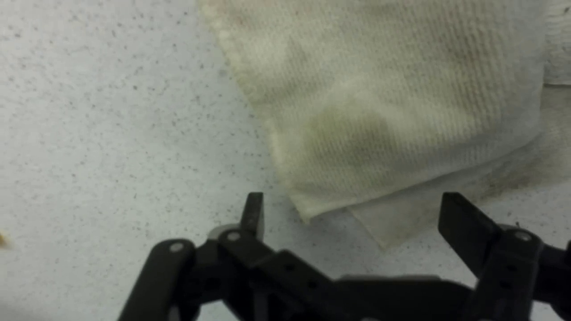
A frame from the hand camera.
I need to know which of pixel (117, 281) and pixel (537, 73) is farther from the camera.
pixel (117, 281)
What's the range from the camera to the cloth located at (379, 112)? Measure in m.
0.133 metres
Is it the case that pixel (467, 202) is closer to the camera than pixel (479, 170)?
yes
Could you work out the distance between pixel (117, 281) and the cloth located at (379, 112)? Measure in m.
0.223 metres
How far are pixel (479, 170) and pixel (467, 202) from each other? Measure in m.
0.037 metres
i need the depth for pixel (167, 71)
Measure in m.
0.154 metres
